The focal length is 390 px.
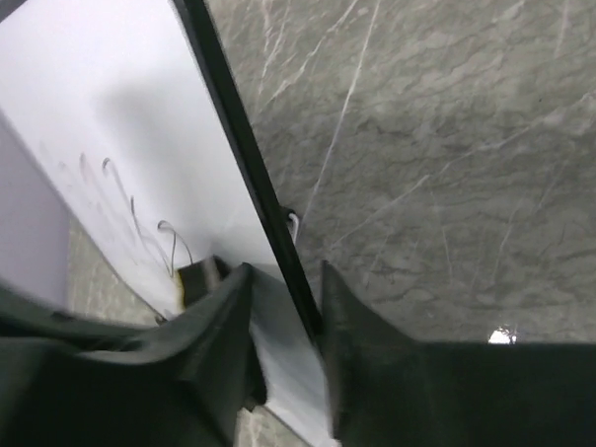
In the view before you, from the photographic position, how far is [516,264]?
0.682ft

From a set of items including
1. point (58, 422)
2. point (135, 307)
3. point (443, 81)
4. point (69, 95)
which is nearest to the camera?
point (58, 422)

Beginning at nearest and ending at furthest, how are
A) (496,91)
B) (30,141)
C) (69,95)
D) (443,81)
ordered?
(69,95) < (496,91) < (443,81) < (30,141)

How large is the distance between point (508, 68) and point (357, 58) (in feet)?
0.353

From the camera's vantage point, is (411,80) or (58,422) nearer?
(58,422)

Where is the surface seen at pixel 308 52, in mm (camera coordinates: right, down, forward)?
(8, -140, 317)

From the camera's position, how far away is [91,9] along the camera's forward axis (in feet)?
0.348

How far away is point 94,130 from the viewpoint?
0.576 feet

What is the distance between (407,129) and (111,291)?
534mm

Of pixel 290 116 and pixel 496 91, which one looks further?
pixel 290 116

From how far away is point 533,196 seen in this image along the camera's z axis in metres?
0.203

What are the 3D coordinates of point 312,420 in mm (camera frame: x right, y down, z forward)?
(8, 117, 229)

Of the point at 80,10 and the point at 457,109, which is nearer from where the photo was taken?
the point at 80,10

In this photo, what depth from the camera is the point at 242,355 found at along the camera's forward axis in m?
0.109

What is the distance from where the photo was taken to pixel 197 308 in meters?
0.098

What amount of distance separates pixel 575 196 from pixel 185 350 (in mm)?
202

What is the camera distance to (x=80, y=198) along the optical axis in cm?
32.7

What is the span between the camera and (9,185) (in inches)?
28.44

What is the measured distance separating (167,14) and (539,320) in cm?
21.6

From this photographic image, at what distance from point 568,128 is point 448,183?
6.6cm

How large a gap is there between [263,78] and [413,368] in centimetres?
35.5

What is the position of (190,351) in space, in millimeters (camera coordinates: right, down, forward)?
(-19, 23, 70)

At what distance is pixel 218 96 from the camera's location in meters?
0.090
